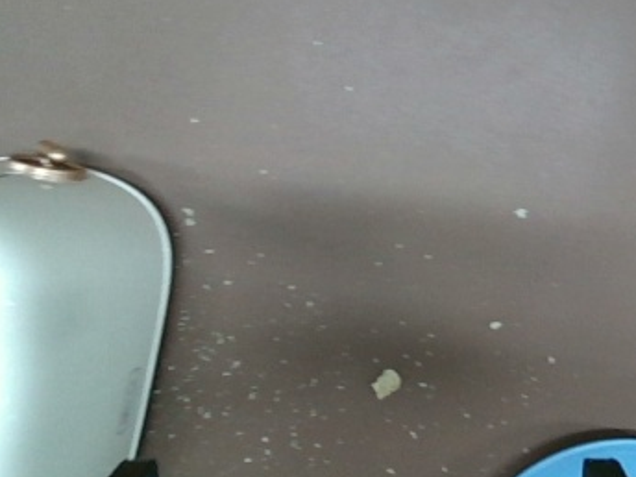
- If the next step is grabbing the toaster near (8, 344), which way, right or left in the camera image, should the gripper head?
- left
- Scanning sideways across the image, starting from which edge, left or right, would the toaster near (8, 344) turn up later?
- right
